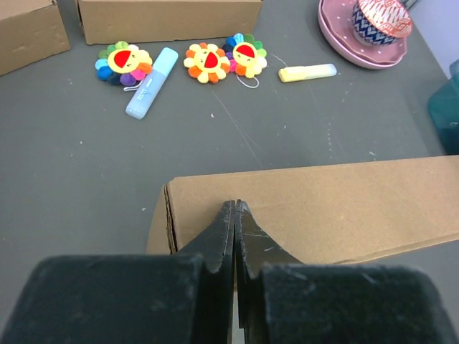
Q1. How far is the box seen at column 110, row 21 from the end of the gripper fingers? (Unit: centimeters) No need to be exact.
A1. About 33 centimeters.

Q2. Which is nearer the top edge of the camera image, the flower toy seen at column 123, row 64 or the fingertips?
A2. The flower toy seen at column 123, row 64.

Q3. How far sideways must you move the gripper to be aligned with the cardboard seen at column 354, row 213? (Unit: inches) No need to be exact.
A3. 3 inches right.

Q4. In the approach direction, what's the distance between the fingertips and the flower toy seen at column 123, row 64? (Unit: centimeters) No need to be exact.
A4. About 25 centimeters.

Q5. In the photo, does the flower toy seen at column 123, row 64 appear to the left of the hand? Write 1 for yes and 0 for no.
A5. 1

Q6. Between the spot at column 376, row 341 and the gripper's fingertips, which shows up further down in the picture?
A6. The spot at column 376, row 341.

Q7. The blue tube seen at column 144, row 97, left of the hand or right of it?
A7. Left.

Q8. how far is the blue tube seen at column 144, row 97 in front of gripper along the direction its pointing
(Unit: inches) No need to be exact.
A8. About 9 inches.

